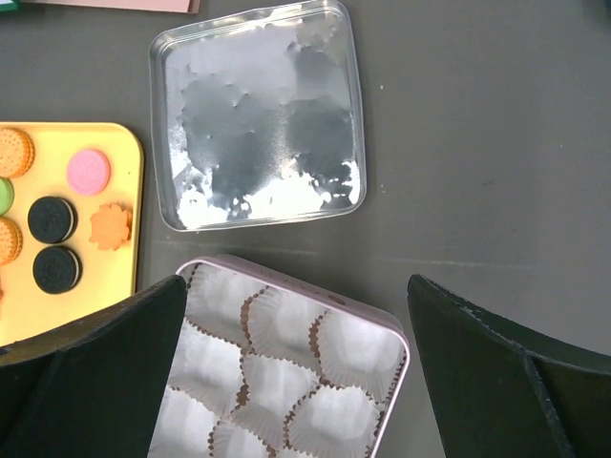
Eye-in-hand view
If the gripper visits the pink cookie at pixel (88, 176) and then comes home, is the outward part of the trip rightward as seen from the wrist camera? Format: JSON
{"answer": "no"}
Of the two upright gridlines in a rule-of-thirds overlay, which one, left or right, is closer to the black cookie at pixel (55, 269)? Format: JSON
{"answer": "left"}
